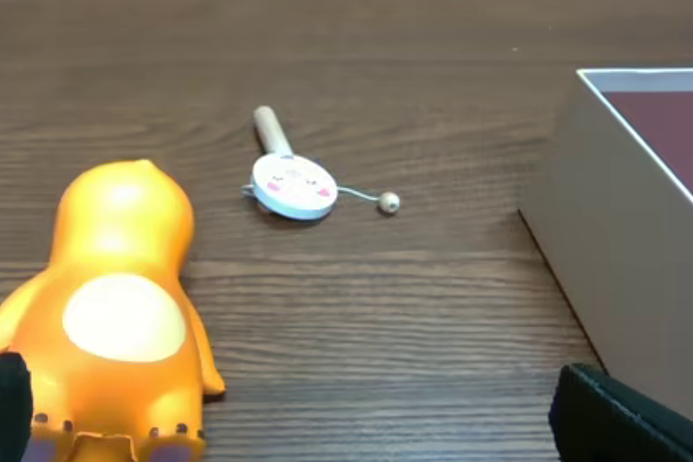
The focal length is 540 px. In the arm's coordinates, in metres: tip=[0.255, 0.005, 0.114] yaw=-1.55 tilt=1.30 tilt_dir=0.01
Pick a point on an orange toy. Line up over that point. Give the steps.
Orange toy: pixel (101, 322)
Going straight down, the gripper lands: below the image
Error right in the image ≈ -0.058 m
Error up in the image ≈ 0.047 m
Image right, in the arm's axes = (cos(yaw), sin(yaw)) = (cos(-1.55), sin(-1.55)) = (0.021, -1.000)
Image up, in the arm's axes = (-sin(yaw), cos(yaw)) = (1.000, 0.021)
Move = error right * image right + error up * image up = -0.058 * (0.021, -1.000) + 0.047 * (1.000, 0.021) = (0.046, 0.059) m
New position = tip + move = (0.255, 0.005) + (0.046, 0.059) = (0.301, 0.064) m
Distance to move = sqrt(0.046^2 + 0.059^2) = 0.075 m
Lined up before the move (within 0.02 m)? 0.075 >= 0.02, so no
